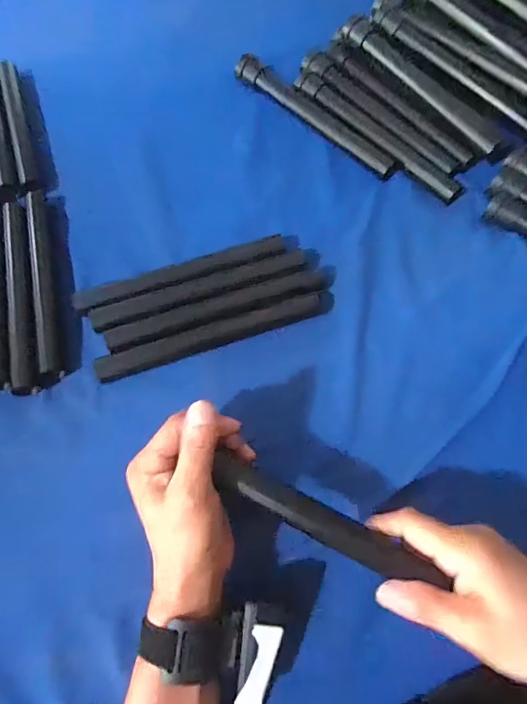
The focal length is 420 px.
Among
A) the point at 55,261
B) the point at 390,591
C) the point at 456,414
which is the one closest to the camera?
the point at 390,591

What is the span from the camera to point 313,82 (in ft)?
1.763

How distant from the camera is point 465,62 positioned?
0.521 m

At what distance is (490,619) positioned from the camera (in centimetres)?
25.1

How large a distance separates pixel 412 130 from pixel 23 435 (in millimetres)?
539

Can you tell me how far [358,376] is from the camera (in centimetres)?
40.7

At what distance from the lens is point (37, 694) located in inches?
12.06

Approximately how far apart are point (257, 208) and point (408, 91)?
0.768 feet

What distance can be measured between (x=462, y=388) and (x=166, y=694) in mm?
337

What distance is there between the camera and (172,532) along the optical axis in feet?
0.893

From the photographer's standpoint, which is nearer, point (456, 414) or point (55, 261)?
point (456, 414)

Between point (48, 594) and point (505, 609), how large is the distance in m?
0.330

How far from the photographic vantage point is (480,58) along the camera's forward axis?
518mm

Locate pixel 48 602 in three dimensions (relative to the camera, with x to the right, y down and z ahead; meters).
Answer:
(-0.171, 0.198, 0.336)

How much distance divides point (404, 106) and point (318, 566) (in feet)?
1.721

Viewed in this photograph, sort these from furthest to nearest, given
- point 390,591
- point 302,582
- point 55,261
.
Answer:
point 55,261
point 302,582
point 390,591

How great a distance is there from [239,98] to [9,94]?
0.303m

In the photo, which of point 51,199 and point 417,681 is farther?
point 51,199

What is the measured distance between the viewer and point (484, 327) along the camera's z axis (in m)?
0.419

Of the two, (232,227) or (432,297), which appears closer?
(432,297)

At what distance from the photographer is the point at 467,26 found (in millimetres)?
526

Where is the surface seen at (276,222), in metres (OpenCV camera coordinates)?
(0.015, -0.151, 0.493)

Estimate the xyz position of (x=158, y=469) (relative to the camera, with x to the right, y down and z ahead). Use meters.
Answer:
(-0.072, 0.080, 0.290)
